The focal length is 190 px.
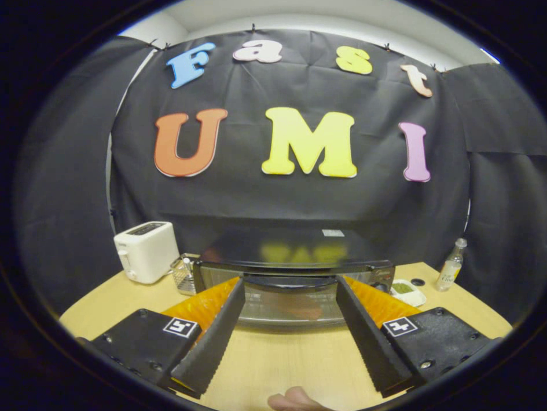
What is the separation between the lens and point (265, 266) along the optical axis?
0.255m

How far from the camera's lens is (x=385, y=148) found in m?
0.625

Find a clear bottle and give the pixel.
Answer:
[450,265]

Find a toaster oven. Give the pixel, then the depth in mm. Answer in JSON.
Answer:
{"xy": [287, 247], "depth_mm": 333}

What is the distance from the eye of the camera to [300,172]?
644 mm

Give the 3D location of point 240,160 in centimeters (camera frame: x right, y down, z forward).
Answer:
(-11.9, -18.3, 63.8)

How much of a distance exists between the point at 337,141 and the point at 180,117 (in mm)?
642

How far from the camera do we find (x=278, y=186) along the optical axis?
64.6 centimetres

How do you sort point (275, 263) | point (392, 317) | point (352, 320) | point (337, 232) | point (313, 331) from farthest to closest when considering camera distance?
point (337, 232), point (313, 331), point (275, 263), point (352, 320), point (392, 317)

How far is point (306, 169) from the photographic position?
2.114 ft

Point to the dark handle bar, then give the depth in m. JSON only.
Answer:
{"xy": [290, 282], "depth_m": 0.213}

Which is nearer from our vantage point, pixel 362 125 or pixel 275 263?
pixel 275 263

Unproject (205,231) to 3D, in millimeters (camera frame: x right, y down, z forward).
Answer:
(-253, 108, 649)

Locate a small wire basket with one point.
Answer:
[183, 273]

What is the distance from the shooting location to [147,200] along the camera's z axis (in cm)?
63.0

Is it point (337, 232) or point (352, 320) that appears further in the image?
point (337, 232)

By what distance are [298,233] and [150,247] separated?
41.0cm

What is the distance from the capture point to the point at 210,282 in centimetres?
26.2

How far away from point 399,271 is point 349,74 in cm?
100.5

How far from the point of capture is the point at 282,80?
0.614 metres

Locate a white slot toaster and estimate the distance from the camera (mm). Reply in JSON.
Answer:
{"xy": [147, 251], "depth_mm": 412}

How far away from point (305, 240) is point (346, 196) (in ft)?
1.162
